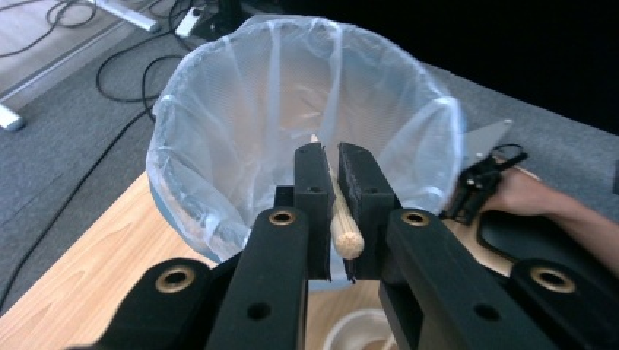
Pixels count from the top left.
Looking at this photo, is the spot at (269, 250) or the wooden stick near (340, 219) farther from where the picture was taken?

My answer is the wooden stick near (340, 219).

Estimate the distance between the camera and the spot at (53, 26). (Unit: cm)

Roughly 159.0 cm.

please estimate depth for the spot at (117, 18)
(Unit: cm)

Its depth is about 164.1 cm.

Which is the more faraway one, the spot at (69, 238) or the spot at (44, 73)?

I'd go with the spot at (44, 73).

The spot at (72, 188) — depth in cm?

Roughly 116.2 cm from the viewpoint.

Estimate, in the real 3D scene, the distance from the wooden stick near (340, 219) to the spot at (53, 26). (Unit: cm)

It's about 212.9 cm.

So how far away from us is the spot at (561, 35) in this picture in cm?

Maybe 110.4 cm.

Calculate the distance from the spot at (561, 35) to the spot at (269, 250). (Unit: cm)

About 146.1 cm, straight-line.

